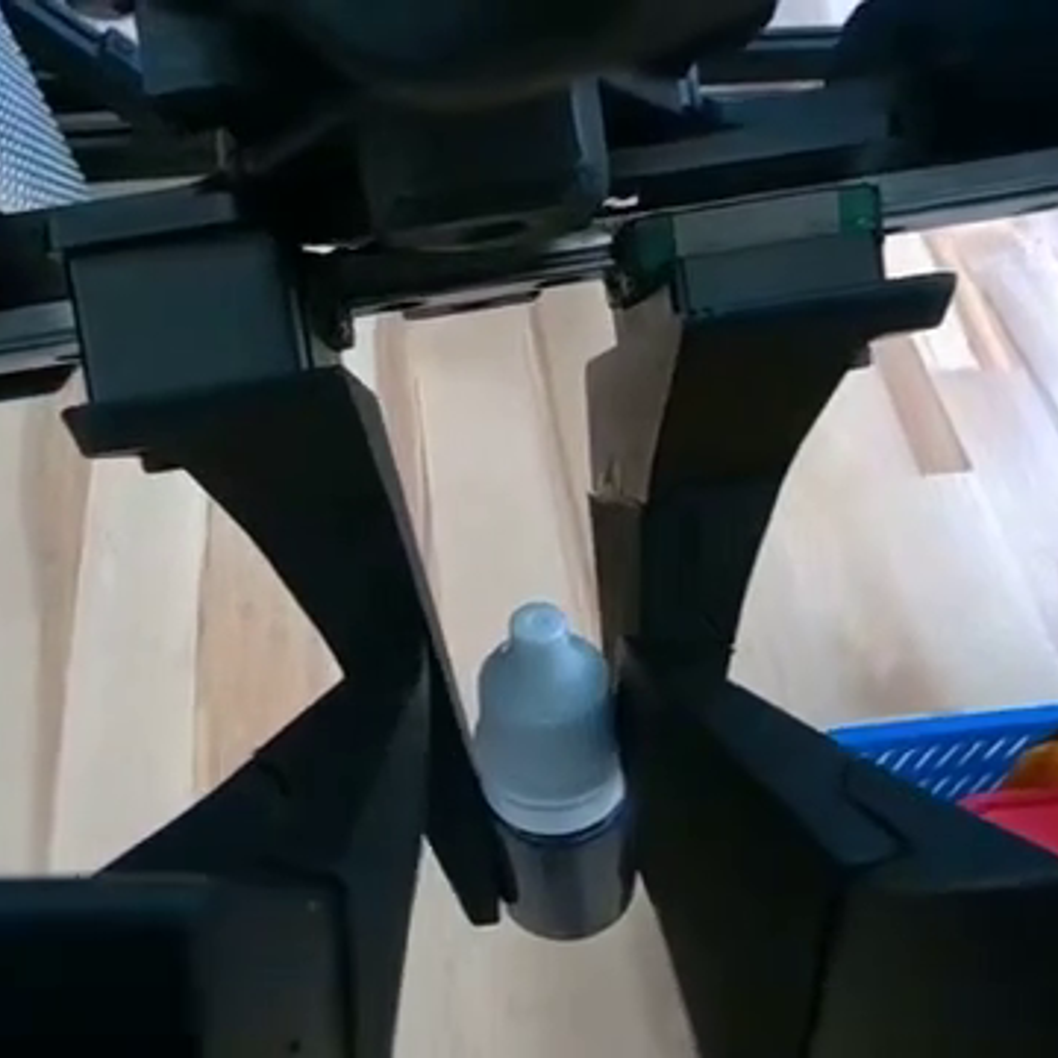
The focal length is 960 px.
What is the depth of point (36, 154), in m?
0.37
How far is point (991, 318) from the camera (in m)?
0.43
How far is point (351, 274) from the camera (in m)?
0.11
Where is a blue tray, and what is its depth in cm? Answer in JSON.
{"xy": [947, 750], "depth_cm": 26.5}
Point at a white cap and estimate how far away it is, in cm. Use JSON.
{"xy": [545, 730], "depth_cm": 10.5}
